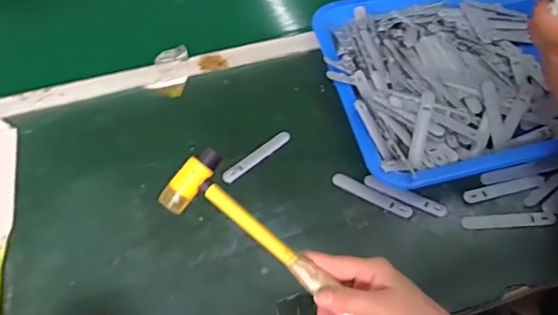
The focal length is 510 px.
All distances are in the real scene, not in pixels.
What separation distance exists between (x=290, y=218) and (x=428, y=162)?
161mm

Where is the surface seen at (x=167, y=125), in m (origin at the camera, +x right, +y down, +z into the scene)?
(-0.136, -0.039, 0.644)

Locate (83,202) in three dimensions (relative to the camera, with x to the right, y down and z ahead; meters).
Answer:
(-0.214, 0.050, 0.581)

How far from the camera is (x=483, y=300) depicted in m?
0.481

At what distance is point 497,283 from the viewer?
48.8 centimetres

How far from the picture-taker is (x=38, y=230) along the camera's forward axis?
1.850ft

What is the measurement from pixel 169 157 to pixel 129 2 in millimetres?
507

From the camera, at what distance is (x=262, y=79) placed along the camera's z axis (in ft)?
2.216

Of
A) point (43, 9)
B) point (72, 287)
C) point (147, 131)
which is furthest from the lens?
point (43, 9)

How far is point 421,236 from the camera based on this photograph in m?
0.523

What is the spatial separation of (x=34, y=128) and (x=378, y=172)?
16.65 inches

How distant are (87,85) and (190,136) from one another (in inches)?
6.61

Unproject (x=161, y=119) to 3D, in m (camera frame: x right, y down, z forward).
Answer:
(-0.144, -0.046, 0.649)

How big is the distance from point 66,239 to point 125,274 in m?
0.081

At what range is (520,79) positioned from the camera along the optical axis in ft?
2.041

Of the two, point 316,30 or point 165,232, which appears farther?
point 316,30

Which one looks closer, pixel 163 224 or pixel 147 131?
pixel 163 224

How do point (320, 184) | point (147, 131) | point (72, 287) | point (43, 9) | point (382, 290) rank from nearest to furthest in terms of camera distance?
point (382, 290) → point (72, 287) → point (320, 184) → point (147, 131) → point (43, 9)

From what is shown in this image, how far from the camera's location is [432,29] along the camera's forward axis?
66.9cm

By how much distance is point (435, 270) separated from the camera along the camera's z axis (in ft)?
1.662

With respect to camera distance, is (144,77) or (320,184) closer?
(320,184)

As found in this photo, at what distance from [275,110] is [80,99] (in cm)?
25.3

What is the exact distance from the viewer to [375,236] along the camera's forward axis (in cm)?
52.6
